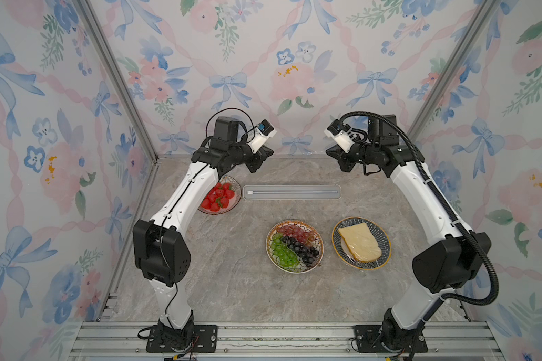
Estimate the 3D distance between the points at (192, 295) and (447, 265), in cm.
70.9
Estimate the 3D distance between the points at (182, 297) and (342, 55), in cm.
91.4
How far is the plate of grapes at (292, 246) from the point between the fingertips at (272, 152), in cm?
33.7
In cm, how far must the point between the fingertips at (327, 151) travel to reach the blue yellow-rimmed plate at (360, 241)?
35.3
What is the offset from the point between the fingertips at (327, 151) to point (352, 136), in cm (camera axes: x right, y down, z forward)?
3.6, -2.7, -12.7
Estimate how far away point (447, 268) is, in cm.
46.6
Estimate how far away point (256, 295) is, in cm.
84.3
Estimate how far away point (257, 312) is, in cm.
80.8
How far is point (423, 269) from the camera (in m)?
0.510
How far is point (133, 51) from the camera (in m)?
0.897
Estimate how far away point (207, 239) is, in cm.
96.6
